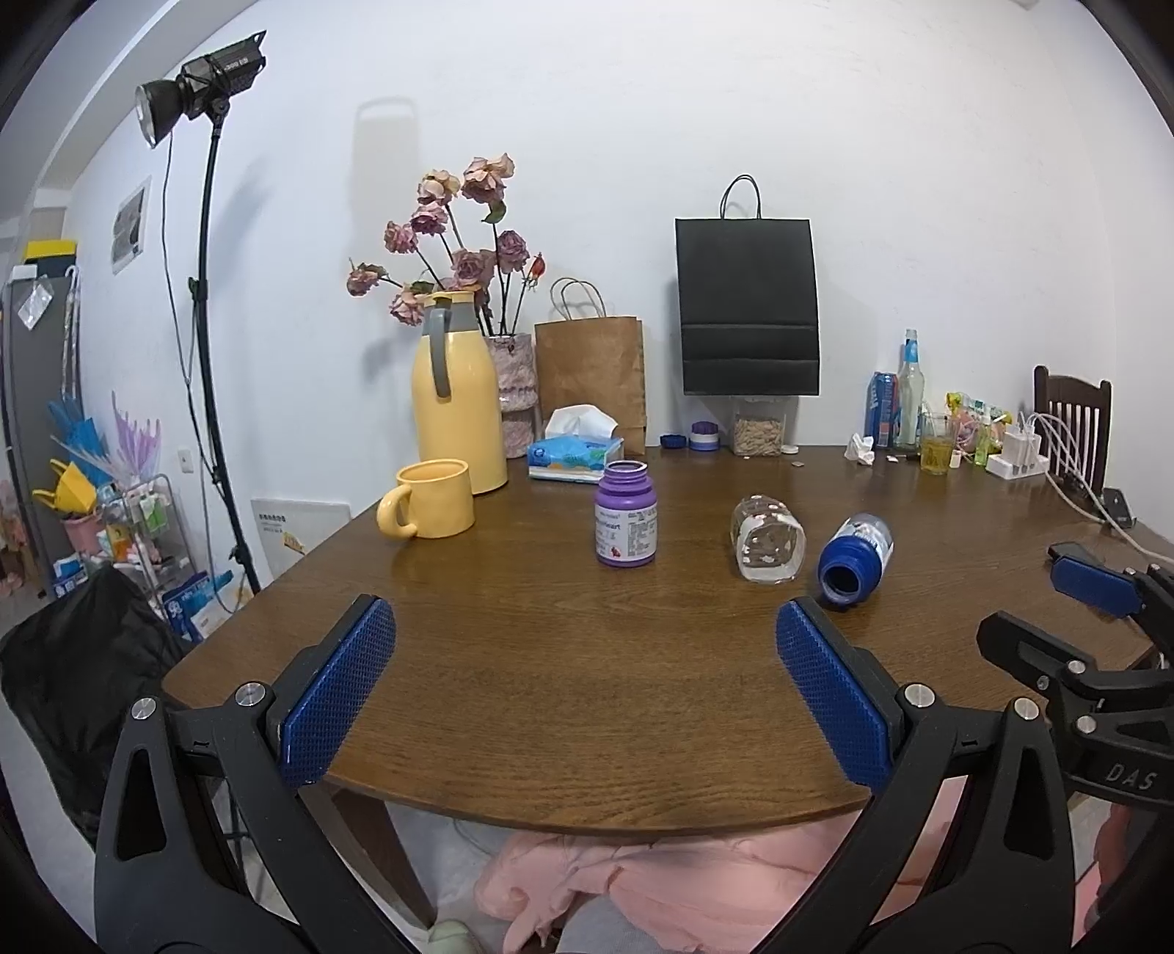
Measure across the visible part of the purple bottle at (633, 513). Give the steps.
Actual span ≈ 6.1 cm
Opposite edges: (594, 514), (657, 513)
Apparent span = √((657 - 594)² + (514 - 513)²) = 63 px
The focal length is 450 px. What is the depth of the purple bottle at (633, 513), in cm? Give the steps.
Distance = focal length × actual span / apparent span = 450 × 6.1 / 63 = 43.6 cm
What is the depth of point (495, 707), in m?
0.27
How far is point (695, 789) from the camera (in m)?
0.20
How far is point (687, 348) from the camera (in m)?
0.76
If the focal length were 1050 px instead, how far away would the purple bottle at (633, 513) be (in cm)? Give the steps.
Distance = focal length × actual span / apparent span = 1050 × 6.1 / 63 = 101.7 cm
